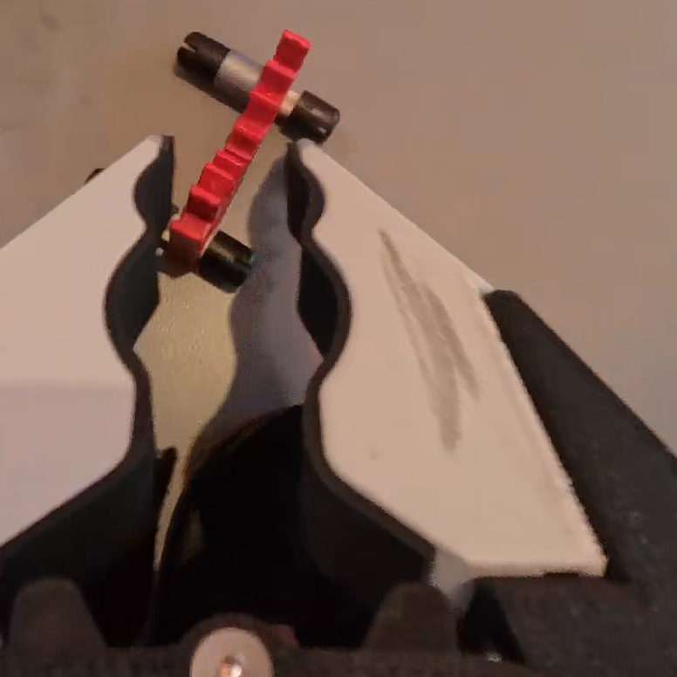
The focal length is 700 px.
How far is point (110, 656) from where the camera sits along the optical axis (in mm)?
55

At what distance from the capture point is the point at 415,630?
63 millimetres

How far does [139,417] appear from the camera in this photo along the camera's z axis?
0.250ft

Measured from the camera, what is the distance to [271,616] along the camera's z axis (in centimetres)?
14.0

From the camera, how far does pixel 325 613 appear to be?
14.2 centimetres

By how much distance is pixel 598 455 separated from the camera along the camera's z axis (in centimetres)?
8.0

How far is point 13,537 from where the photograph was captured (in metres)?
0.064
